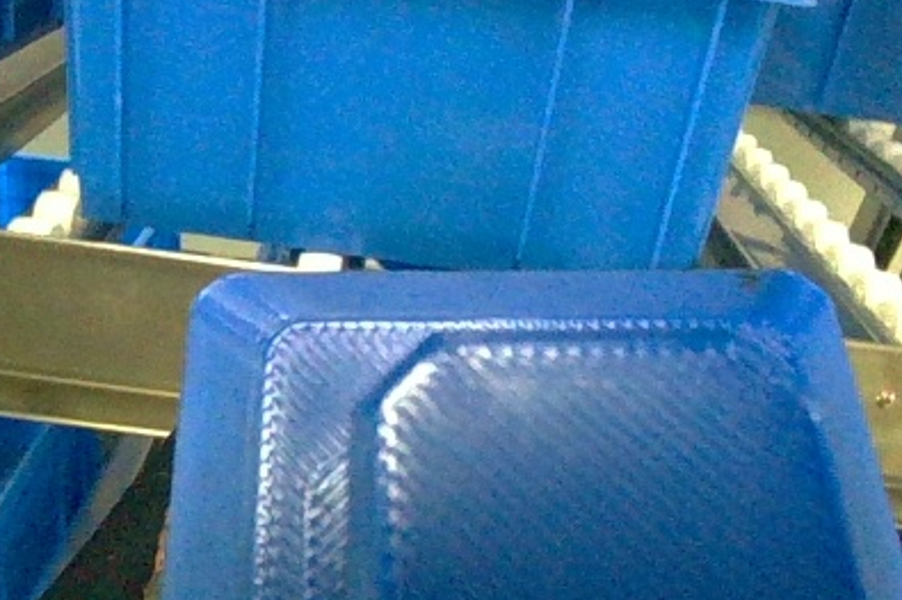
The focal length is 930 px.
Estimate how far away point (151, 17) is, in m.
0.413
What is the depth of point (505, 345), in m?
0.071
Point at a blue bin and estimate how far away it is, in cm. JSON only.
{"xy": [309, 39], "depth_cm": 41.3}
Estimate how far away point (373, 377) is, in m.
0.070
